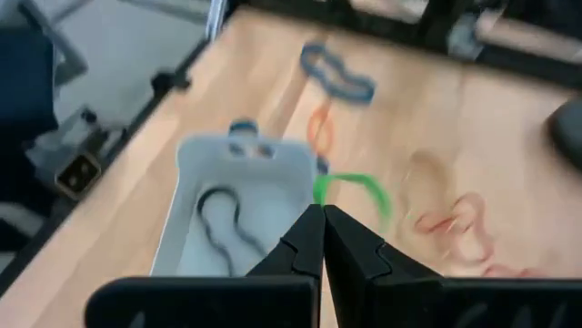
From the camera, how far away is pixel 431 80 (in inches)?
19.17

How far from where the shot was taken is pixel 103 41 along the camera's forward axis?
173.4 centimetres

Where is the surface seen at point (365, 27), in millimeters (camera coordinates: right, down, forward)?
(131, -249, 529)

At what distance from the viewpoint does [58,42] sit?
3.063 feet

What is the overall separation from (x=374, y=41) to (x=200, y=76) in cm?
31.6

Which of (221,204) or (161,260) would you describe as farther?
(221,204)

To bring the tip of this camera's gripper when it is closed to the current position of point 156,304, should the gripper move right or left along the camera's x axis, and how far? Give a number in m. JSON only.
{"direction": "left", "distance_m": 0.027}

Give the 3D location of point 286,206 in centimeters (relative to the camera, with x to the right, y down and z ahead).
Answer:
(-0.6, 4.7, 34.6)

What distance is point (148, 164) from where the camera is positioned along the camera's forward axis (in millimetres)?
369

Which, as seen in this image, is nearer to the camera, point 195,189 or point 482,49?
point 195,189

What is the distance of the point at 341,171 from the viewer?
0.381 m

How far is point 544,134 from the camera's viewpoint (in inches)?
17.20

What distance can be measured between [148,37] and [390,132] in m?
1.847

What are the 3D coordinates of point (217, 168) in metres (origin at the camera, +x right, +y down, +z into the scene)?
(-0.085, 0.002, 0.335)

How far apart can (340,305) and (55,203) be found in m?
0.381

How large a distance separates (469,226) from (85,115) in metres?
1.631

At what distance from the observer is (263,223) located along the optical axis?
334mm

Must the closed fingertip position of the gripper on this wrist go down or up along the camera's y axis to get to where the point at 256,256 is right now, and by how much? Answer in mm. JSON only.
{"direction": "down", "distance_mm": 78}

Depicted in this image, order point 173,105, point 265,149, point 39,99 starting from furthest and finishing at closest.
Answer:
point 39,99 > point 173,105 > point 265,149

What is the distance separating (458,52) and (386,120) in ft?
0.690

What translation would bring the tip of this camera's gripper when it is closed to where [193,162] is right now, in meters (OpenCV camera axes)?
(-0.115, -0.022, 0.201)

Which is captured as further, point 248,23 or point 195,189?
point 248,23

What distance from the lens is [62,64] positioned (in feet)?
3.188

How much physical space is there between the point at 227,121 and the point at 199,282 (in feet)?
1.294

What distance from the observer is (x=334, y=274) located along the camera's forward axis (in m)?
0.086

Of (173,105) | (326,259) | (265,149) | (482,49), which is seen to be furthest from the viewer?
(482,49)

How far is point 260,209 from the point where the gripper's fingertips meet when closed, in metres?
0.240
